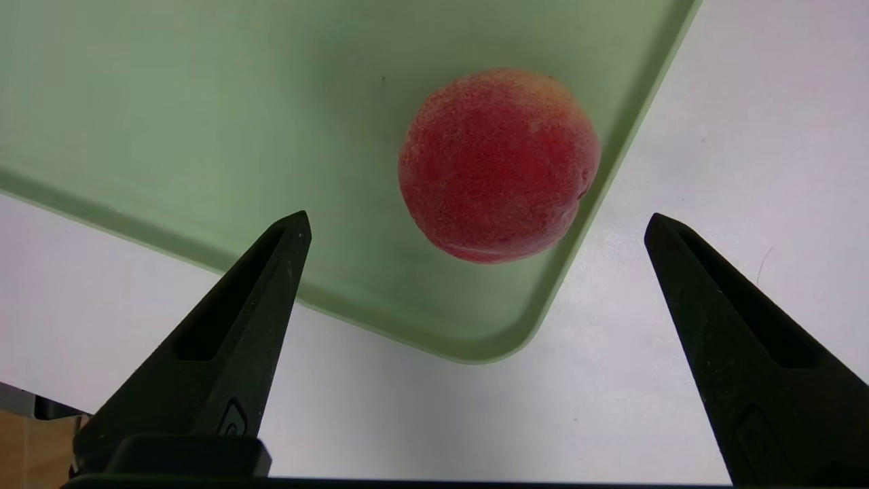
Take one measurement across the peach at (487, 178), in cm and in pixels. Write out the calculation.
Real size ≈ 6.8 cm
Opposite edges: (449, 253), (542, 75)
Size in the image = sqrt((542 - 449)^2 + (253 - 75)^2) = 201 px
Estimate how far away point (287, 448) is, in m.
0.27
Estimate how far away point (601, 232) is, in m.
0.21
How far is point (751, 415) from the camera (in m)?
0.07
